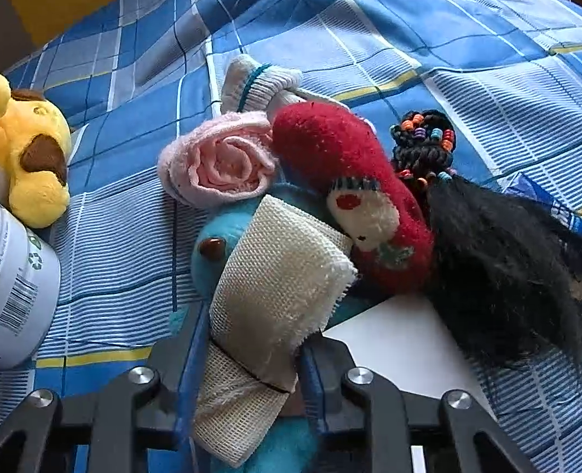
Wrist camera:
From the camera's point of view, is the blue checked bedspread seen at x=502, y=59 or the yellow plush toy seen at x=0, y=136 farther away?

blue checked bedspread

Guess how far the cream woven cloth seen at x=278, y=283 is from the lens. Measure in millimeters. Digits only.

101

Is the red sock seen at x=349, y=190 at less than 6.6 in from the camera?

yes

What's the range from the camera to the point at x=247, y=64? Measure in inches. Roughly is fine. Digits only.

9

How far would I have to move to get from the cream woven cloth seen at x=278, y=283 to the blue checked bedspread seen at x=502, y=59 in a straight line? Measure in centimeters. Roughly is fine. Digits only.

30

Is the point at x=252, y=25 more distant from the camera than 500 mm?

no

